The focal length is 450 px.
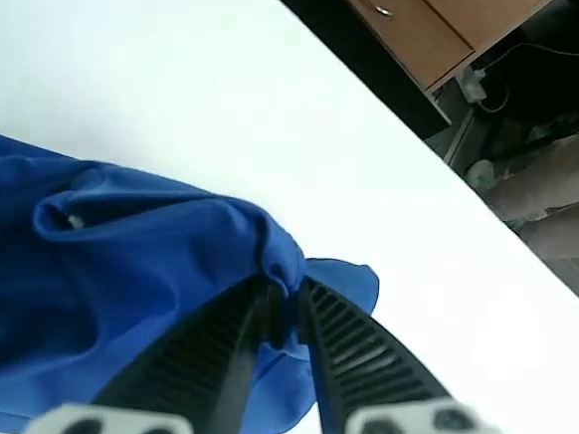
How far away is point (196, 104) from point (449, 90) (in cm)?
156.9

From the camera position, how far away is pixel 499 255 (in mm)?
358

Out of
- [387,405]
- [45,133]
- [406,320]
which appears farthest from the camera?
[406,320]

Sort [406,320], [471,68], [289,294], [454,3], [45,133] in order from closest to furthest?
[289,294], [45,133], [406,320], [454,3], [471,68]

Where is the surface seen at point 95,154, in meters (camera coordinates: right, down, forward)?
(-0.104, -0.033, 0.247)

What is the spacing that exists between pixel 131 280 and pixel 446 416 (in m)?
0.14

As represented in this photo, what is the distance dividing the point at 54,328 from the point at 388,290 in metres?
0.20

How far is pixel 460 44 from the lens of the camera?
0.99 metres

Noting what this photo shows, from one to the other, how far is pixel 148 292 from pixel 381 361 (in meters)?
0.11

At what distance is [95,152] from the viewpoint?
0.25 meters

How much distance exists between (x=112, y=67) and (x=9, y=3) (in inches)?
2.44

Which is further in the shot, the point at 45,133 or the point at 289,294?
the point at 45,133

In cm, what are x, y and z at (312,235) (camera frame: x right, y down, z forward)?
(1.5, 1.2, 28.9)

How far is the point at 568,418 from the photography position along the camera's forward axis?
1.086 ft

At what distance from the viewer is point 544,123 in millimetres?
1632

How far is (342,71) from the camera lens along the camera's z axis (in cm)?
35.2

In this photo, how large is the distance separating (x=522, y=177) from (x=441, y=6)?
1.727 ft

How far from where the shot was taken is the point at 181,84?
286 millimetres

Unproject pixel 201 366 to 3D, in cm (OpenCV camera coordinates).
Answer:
(-1.9, 3.2, 9.6)

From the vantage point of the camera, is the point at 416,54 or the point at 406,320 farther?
the point at 416,54

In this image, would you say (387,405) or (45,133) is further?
(45,133)

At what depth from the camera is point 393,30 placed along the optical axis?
3.497 feet

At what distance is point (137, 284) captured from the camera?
0.591 feet
